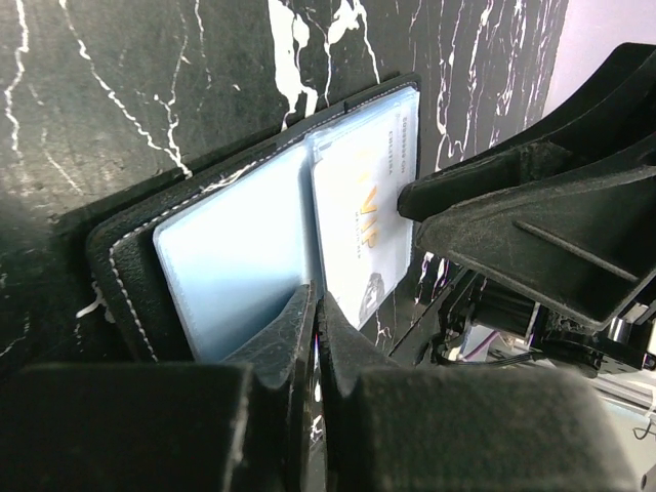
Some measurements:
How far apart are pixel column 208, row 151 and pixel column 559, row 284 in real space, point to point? 14.4 cm
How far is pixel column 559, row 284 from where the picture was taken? 16.1 cm
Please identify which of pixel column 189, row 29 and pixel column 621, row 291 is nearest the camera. Pixel column 189, row 29
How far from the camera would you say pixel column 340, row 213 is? 14.4 cm
